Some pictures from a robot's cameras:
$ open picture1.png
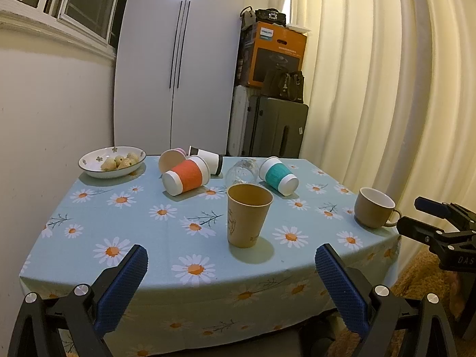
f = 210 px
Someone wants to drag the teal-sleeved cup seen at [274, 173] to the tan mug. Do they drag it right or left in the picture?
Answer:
Right.
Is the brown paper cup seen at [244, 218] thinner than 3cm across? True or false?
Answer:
False.
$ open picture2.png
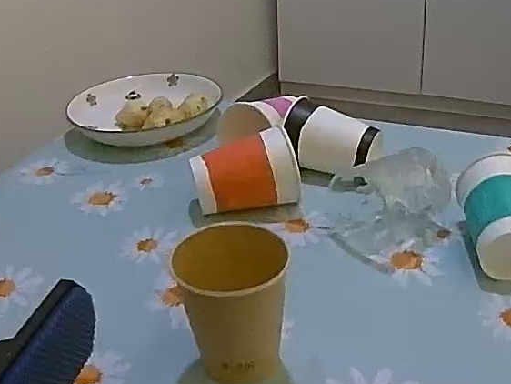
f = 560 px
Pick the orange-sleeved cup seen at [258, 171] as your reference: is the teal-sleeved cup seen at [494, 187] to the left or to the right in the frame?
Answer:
Right.
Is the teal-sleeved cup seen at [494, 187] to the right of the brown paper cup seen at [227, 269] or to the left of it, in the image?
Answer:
Right.
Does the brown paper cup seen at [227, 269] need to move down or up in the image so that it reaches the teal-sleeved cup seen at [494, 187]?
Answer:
Up.
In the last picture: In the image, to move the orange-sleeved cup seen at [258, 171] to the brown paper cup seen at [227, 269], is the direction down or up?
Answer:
Down.
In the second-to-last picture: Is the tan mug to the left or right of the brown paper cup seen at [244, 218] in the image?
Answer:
Right.
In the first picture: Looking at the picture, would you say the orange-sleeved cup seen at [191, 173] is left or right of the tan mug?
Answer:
Left.
